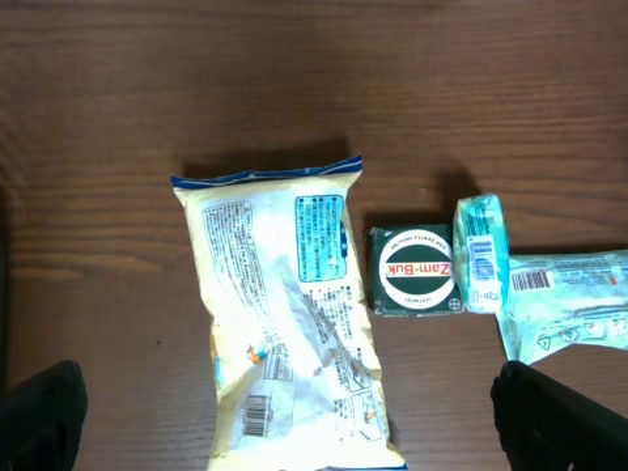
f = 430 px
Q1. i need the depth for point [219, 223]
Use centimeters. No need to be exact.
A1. 28 centimeters

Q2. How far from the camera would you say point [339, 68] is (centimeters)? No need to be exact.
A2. 34 centimeters

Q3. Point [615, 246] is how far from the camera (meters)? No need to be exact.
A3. 0.34 meters

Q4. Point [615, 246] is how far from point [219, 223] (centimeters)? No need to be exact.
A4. 30 centimeters

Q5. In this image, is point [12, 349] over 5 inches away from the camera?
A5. Yes

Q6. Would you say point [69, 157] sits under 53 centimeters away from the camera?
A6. Yes

